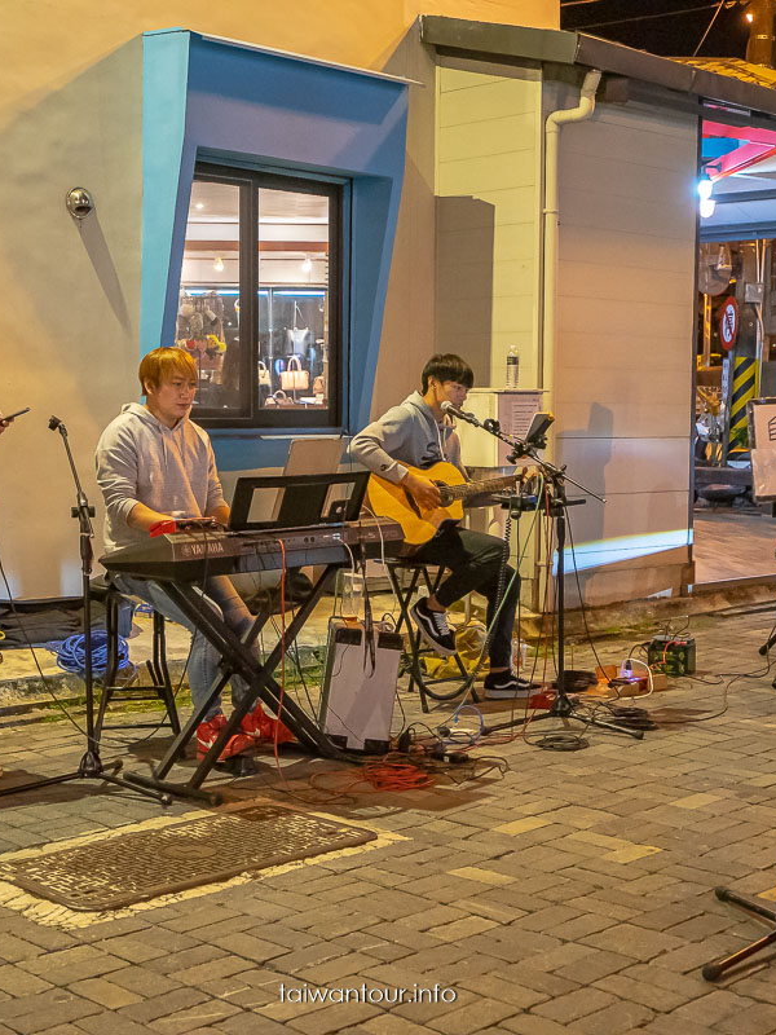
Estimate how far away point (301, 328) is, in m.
9.617
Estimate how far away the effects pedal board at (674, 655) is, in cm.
822.7
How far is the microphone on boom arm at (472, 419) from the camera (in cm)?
733.2
